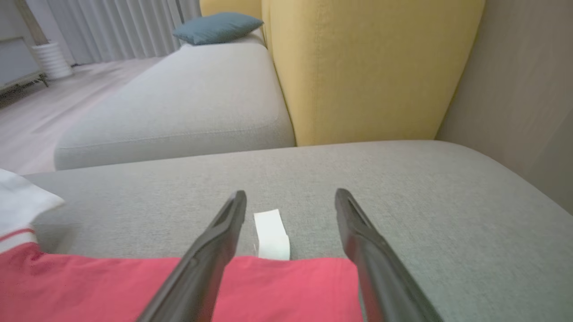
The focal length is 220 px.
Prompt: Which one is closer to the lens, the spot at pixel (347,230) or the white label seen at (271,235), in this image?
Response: spot at pixel (347,230)

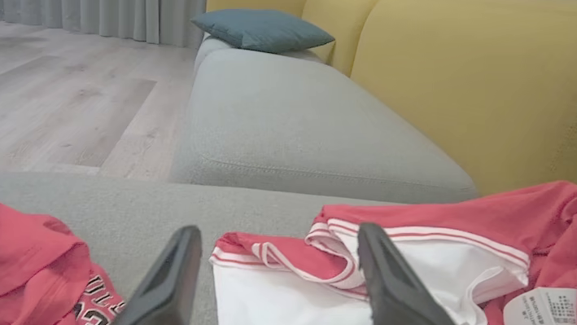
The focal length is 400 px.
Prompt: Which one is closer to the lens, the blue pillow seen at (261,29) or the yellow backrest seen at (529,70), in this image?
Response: yellow backrest

